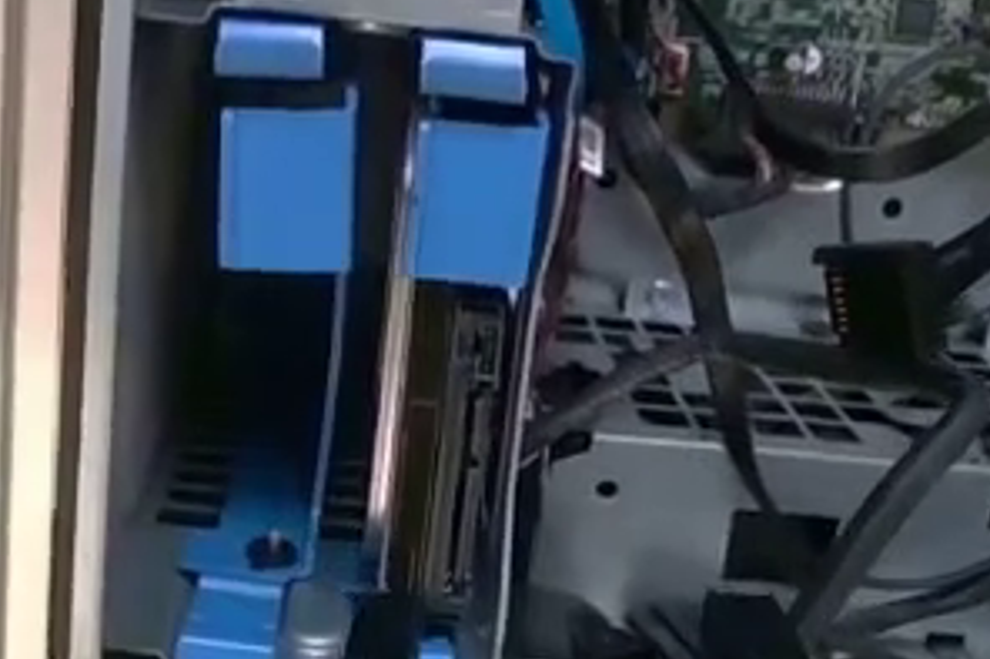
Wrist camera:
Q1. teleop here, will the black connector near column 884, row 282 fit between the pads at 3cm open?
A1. Yes

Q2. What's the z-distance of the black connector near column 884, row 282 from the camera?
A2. The distance between the lens and the black connector near column 884, row 282 is 16cm.

